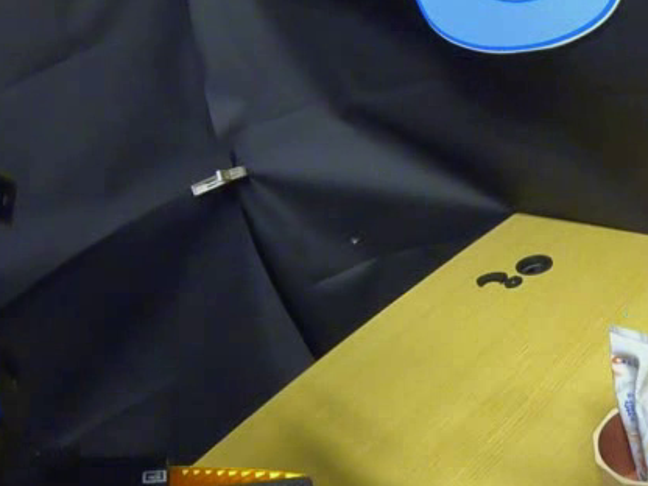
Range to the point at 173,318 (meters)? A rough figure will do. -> 0.93 meters
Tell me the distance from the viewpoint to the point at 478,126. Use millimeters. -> 676 millimeters
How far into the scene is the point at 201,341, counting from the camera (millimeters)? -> 965 millimeters
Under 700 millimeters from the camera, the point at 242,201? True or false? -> false
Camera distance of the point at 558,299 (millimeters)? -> 568 millimeters
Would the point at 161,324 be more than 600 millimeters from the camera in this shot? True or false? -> true
